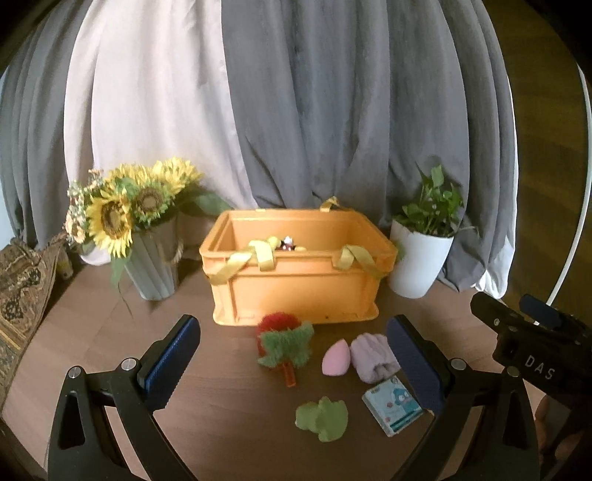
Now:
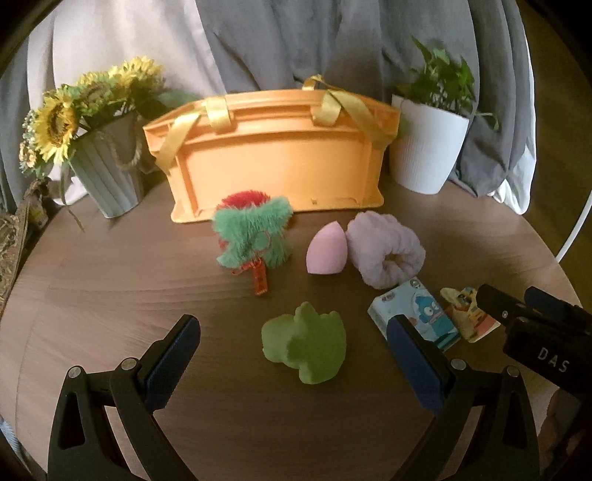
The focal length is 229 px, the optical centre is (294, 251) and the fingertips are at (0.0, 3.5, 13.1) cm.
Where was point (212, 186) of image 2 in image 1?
[251, 302]
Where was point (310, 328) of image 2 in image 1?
[327, 410]
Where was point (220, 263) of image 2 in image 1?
[260, 363]
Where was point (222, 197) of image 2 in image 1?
[261, 315]
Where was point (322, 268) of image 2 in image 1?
[333, 371]
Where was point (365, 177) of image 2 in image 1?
[365, 299]
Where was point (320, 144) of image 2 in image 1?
[336, 280]
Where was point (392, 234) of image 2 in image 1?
[380, 353]
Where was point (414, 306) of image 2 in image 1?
[392, 395]
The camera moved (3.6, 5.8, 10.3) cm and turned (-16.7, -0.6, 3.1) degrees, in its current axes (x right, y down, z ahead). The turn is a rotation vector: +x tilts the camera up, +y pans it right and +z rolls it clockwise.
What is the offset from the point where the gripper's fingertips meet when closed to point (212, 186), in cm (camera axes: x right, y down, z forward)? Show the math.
In image 1: (251, 302)
Lens distortion: too large to triangulate
Estimated depth ≈ 25.4 cm
Right of the camera ≈ -9.8 cm
Down from the camera ≈ -7.8 cm
From the fingertips = (right, down, depth) - fingertips = (-9.8, -7.8, 25.4) - (0.0, 3.5, 13.1) = (-9.8, -11.3, 12.3) cm
Would the fingertips close on that exact spot? no
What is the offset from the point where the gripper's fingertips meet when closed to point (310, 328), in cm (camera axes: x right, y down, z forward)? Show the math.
In image 1: (327, 410)
Lens distortion: too large to triangulate
Estimated depth ≈ 14.2 cm
Right of the camera ≈ 1.0 cm
Down from the camera ≈ 5.0 cm
From the fingertips = (right, down, depth) - fingertips = (1.0, 5.0, 14.2) - (0.0, 3.5, 13.1) = (1.0, 1.5, 1.1) cm
Would the fingertips close on that exact spot? maybe
